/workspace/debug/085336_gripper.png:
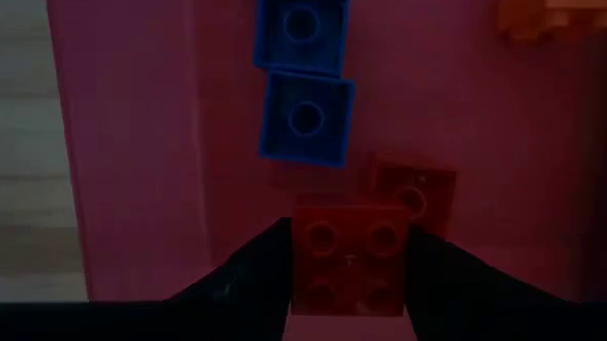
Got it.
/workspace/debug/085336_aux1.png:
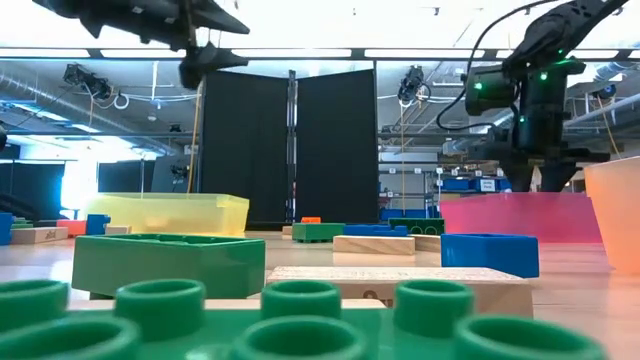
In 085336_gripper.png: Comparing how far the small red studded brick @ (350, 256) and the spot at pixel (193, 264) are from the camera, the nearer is the small red studded brick @ (350, 256).
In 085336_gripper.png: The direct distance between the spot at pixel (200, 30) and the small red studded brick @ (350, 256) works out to 4.6 in.
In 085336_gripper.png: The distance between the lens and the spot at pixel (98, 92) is 6.1 in.
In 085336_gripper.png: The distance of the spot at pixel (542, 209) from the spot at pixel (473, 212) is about 1.2 in.
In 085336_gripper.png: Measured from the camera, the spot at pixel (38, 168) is 6.4 in away.
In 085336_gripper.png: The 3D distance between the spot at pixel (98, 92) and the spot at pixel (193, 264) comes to 3.5 in.
